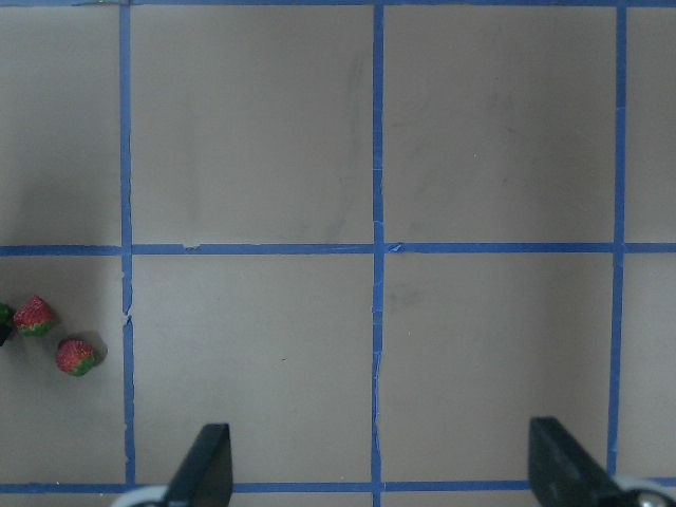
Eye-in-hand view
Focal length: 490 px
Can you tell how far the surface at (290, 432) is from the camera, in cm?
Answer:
The depth is 48.4 cm.
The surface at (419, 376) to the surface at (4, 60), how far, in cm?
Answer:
About 49.9 cm.
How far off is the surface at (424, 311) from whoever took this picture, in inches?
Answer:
I'd estimate 18.9 in.
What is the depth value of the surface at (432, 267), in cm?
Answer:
Estimated at 47.7 cm.
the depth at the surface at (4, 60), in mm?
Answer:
Estimated at 461 mm.
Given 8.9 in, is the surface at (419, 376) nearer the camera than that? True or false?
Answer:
false
